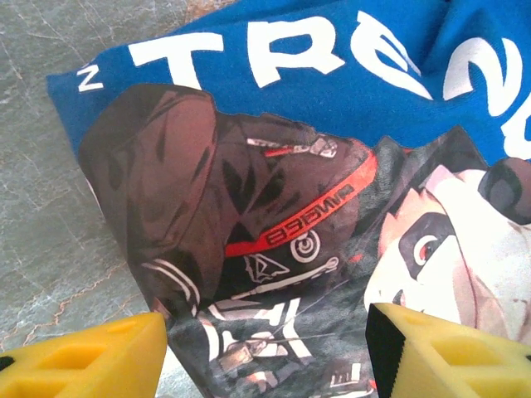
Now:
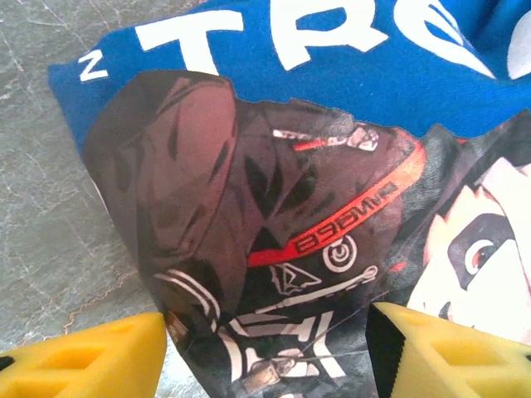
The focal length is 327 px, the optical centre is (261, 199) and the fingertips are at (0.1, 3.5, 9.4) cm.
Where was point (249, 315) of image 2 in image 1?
[225, 301]
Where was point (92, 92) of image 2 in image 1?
[88, 101]
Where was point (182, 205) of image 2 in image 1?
[168, 201]
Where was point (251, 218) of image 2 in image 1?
[228, 214]
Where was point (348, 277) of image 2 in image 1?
[313, 267]
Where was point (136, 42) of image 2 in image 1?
[129, 58]
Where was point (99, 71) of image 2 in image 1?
[96, 83]
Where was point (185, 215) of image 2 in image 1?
[170, 210]
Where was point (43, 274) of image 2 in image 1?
[36, 266]
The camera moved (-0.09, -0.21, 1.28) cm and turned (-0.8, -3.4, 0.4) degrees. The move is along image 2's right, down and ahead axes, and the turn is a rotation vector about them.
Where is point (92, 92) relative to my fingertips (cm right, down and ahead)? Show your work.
Same point in image 1: (88, 101)
Lens distortion: small
With the camera's turn undone = (88, 101) rotated by (0.8, 3.4, -0.4) degrees = (111, 100)
Disparity in x = 111 - 92 = 19 px
Pixels from centre = 111 - 261 = -150 px
Depth = (focal length * move right - pixels from centre * move ahead) / disparity = (327 * (-0.09) - (-150) * 1.28) / 19 = (-29.43 - (-192)) / 19 = 162.57 / 19 = 8.6 cm
Right of the camera = (x - centre x) * depth / focal length = (92 - 261) * 8.6 / 327 = -4.4 cm
Down from the camera = (y - centre y) * depth / focal length = (92 - 199) * 8.6 / 327 = -2.8 cm
Offset = (right, down, depth) - fingertips = (-4.4, -2.8, 8.6) - (0.1, 3.5, 9.4) = (-4.5, -6.3, -0.8) cm
Would the fingertips close on that exact spot? no
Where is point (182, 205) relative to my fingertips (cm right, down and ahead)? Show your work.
Same point in image 1: (168, 201)
Lens distortion: small
With the camera's turn undone = (168, 201) rotated by (0.8, 3.4, -0.4) degrees = (189, 197)
Disparity in y = 197 - 205 = -8 px, too small to triangulate
Depth ≈ 7.8 cm
Right of the camera = (x - centre x) * depth / focal length = (182 - 261) * 7.8 / 327 = -1.9 cm
Down from the camera = (y - centre y) * depth / focal length = (205 - 199) * 7.8 / 327 = 0.1 cm
Offset = (right, down, depth) - fingertips = (-1.9, 0.1, 7.8) - (0.1, 3.5, 9.4) = (-2.0, -3.4, -1.6) cm
Would the fingertips close on that exact spot? no
